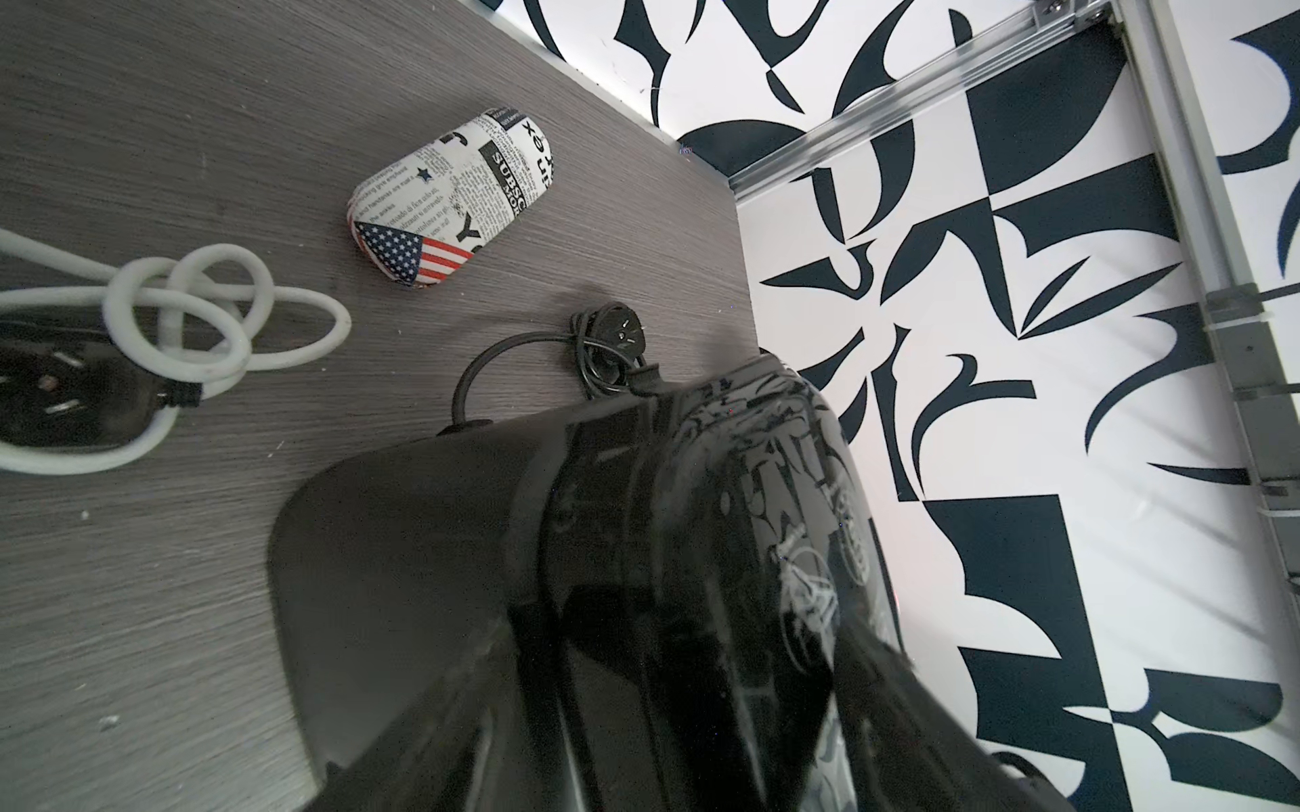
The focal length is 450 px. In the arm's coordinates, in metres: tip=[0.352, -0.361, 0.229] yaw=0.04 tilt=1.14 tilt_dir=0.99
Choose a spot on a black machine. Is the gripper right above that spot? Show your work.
Black machine: at (512, 644)
Spot straight below the gripper: (662, 648)
Offset right in the image ≈ -0.027 m
Offset up in the image ≈ 0.002 m
Image right, in the arm's axes = (cos(yaw), sin(yaw)) = (cos(0.04), sin(0.04)) = (0.999, 0.040)
Image up, in the arm's axes = (-sin(yaw), cos(yaw)) = (-0.040, 0.999)
Move = offset right × image right + offset up × image up = -0.027 × (0.999, 0.040) + 0.002 × (-0.040, 0.999) = (-0.027, 0.001) m
New position = tip + move = (0.352, -0.361) + (-0.027, 0.001) = (0.325, -0.360) m
Length of the move = √((-0.027)² + 0.001²) = 0.027 m
Lined up (within 0.02 m)? 0.027 ≥ 0.02, so no
